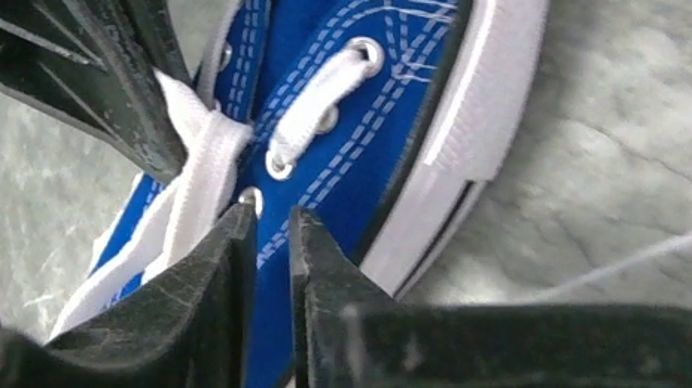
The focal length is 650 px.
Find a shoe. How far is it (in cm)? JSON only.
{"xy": [348, 110], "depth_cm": 15.1}
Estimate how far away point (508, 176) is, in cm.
16.1
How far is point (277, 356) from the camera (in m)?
0.164
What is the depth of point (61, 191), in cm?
34.8
